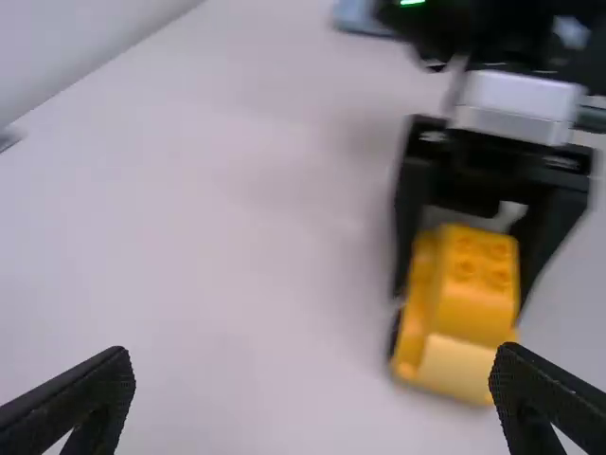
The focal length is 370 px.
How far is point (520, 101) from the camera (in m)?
0.15
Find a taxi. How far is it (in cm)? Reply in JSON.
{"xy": [473, 294], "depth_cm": 17.1}
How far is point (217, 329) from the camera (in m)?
0.22
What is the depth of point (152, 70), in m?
0.41
